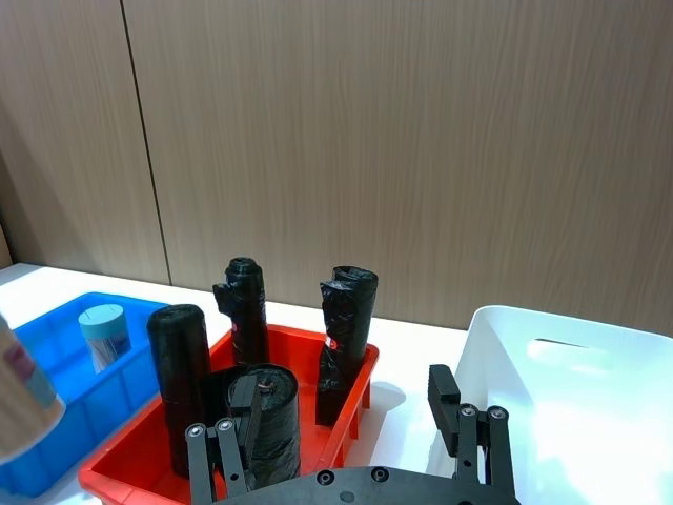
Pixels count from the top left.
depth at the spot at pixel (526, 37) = 47 cm
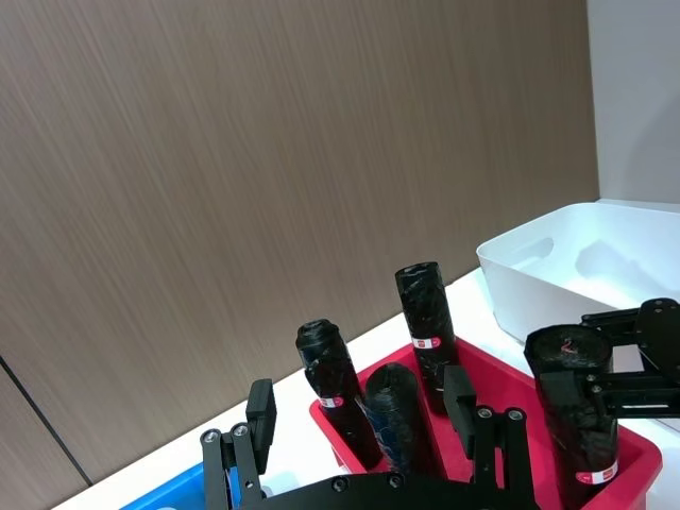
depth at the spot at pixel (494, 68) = 68 cm
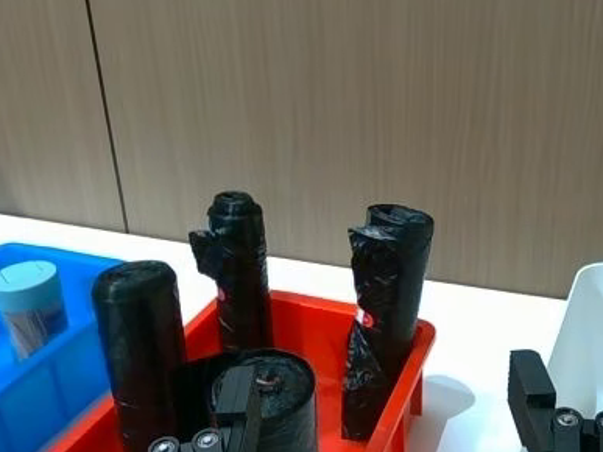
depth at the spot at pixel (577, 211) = 56 cm
